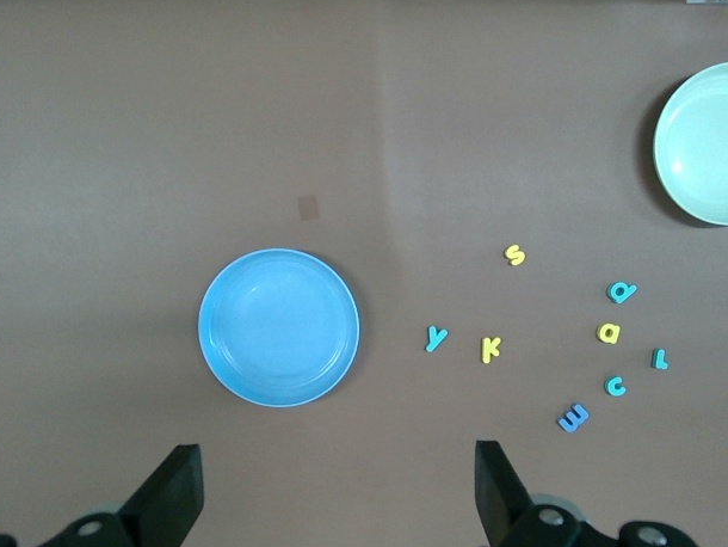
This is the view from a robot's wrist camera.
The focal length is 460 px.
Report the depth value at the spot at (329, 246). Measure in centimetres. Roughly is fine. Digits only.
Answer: 59
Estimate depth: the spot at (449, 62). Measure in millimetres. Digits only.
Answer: 573
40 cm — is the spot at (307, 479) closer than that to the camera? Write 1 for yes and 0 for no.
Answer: 0
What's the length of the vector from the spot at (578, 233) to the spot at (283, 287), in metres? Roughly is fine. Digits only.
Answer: 0.38
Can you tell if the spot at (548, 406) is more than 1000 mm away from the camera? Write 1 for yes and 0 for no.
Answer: 0
